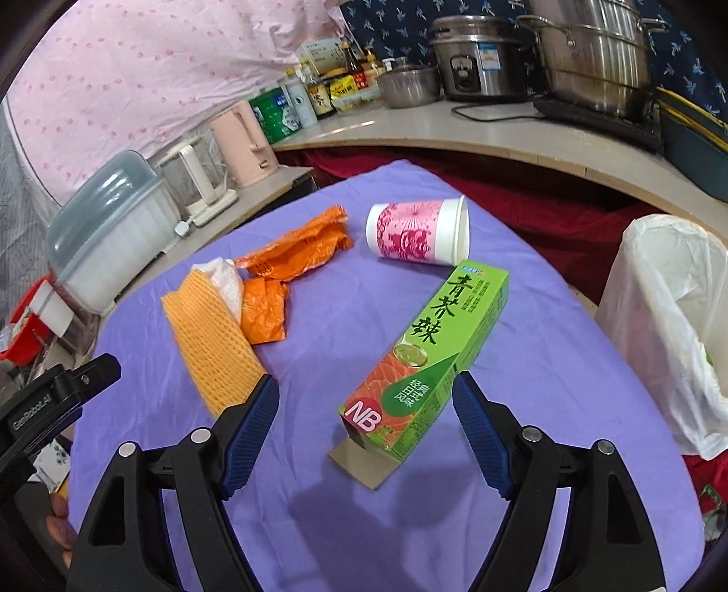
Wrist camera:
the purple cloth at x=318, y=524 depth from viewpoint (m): 0.13
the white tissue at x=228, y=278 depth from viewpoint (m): 0.24
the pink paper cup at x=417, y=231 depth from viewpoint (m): 0.22
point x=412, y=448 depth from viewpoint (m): 0.15
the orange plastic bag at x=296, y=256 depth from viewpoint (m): 0.28
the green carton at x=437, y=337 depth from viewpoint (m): 0.17
